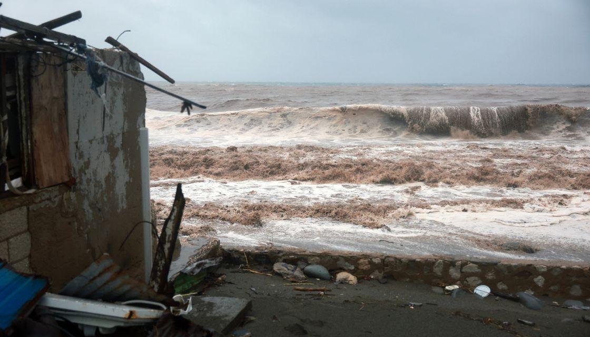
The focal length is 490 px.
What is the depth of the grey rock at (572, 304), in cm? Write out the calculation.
Edge pixels: (562, 303), (584, 304)
Actual span ≈ 24.3 cm
Apparent span = √((584 - 562)² + (304 - 303)²) = 22 px
Depth = focal length × actual span / apparent span = 490 × 24.3 / 22 = 541.2 cm
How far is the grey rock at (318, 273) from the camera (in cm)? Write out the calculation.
Edge pixels: (303, 269), (331, 275)
Actual span ≈ 35.2 cm
Apparent span = √((331 - 303)² + (275 - 269)²) = 29 px
Depth = focal length × actual span / apparent span = 490 × 35.2 / 29 = 594.8 cm
